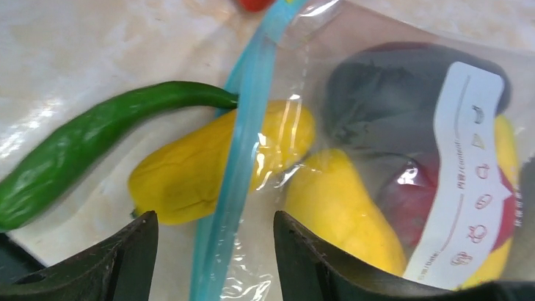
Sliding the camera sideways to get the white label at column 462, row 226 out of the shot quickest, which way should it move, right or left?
left
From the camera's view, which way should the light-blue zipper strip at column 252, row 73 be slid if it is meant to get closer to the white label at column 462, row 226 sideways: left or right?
right
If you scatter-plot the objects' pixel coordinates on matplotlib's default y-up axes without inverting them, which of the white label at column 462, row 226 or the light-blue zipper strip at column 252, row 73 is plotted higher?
the white label
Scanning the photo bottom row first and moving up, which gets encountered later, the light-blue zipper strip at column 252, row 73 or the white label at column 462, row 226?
the light-blue zipper strip
